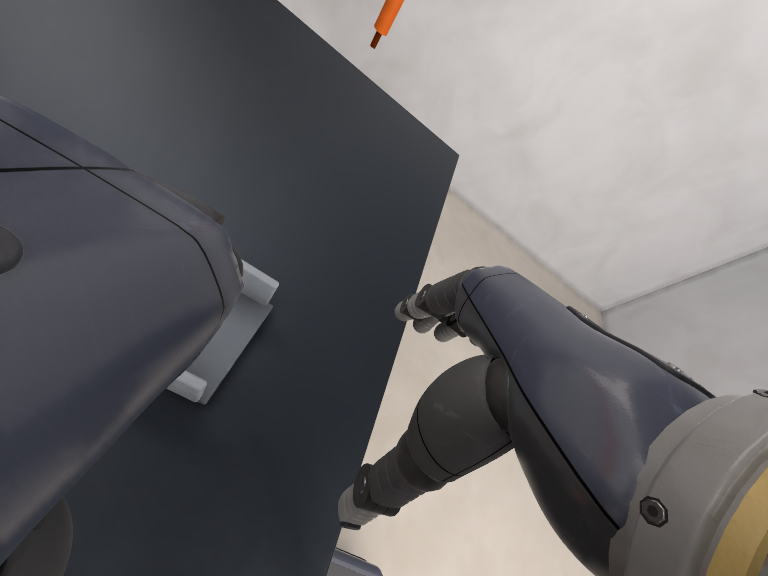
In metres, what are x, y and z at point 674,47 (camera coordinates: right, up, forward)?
(1.403, 1.162, 1.522)

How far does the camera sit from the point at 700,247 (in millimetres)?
2151

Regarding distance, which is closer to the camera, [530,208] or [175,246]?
[175,246]

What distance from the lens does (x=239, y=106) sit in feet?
1.740

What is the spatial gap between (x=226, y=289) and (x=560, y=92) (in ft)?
7.477

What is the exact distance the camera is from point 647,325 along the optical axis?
7.832ft

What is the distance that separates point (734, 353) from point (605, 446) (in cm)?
274.2

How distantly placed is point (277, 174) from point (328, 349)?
0.968ft

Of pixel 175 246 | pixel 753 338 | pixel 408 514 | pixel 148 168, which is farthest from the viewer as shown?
pixel 753 338

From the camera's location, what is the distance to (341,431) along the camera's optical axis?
372 millimetres

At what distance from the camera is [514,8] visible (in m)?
1.588

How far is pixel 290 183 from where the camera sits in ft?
1.675

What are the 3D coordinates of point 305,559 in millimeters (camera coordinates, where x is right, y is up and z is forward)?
(-75, -258, 300)

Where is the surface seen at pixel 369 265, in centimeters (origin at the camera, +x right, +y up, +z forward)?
(-2.4, 3.7, 51.8)

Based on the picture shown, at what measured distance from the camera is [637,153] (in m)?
1.873

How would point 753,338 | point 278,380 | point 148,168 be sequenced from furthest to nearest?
1. point 753,338
2. point 148,168
3. point 278,380

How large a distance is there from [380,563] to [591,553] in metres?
1.277

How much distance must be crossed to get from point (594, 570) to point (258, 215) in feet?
1.556

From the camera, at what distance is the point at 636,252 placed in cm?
231.0

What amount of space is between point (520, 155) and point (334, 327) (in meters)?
2.116

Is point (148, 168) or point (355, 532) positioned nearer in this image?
point (148, 168)

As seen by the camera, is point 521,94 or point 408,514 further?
point 521,94

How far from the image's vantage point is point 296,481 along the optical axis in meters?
0.325
